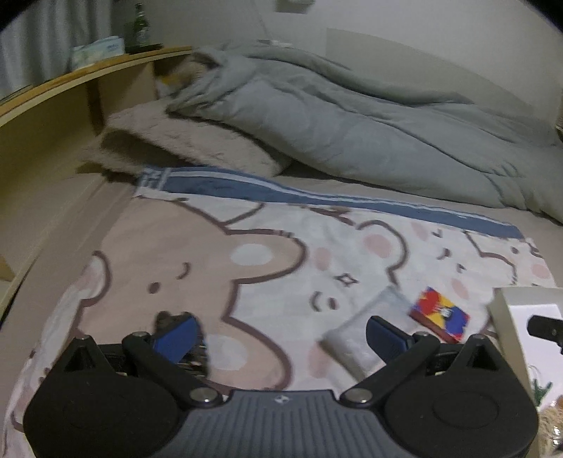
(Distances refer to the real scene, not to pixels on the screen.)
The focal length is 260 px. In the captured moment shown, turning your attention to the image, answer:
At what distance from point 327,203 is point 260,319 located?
0.27 metres

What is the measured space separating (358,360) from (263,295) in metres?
0.16

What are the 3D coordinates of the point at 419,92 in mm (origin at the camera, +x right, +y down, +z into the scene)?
(512, -597, 727)

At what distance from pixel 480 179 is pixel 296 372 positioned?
28.57 inches

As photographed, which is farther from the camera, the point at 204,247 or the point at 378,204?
the point at 378,204

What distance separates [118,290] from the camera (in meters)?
0.32

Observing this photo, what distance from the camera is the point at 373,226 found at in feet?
1.48

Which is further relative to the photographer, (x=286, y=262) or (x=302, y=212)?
(x=302, y=212)

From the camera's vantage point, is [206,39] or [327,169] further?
[206,39]

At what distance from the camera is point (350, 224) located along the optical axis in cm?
45.6

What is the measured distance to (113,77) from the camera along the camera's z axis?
62.0 cm

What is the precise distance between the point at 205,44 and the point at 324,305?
116.2cm

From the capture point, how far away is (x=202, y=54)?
1.527 ft

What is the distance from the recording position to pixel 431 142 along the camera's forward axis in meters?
0.58

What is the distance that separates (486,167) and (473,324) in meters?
0.53

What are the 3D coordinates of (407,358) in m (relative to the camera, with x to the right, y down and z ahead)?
(0.042, 0.034, 0.075)

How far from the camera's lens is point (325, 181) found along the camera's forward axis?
629 millimetres

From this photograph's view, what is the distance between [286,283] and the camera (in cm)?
38.3

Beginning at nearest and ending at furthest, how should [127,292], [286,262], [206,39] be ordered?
[127,292], [286,262], [206,39]

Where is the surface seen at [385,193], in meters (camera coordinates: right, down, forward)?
(0.262, -0.152, 0.604)

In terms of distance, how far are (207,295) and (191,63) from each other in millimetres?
564

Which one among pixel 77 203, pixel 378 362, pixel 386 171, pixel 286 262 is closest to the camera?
pixel 378 362

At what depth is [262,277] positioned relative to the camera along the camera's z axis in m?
0.39
